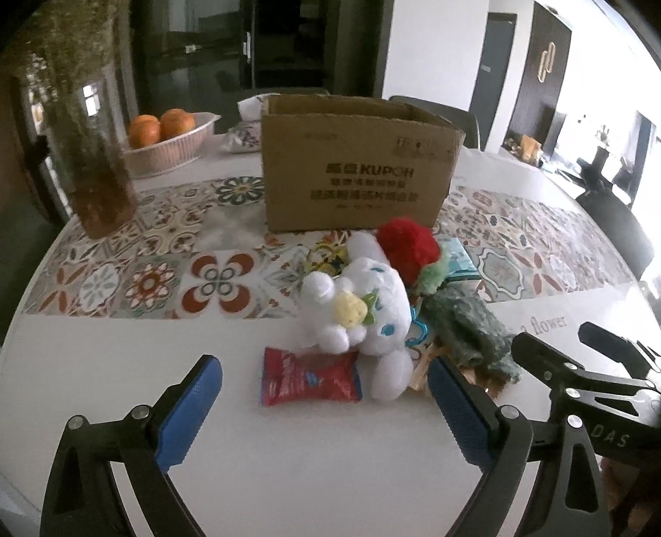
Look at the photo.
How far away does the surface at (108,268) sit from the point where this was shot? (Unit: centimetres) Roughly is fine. About 27 cm from the camera.
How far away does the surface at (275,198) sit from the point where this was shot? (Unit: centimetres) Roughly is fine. About 29 cm from the camera.
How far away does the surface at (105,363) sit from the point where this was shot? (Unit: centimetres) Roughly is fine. About 19 cm from the camera.
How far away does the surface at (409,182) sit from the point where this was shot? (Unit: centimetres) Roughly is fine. About 30 cm from the camera.
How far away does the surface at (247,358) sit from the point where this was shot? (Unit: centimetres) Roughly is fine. About 22 cm from the camera.
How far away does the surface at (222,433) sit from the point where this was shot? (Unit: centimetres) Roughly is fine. About 17 cm from the camera.
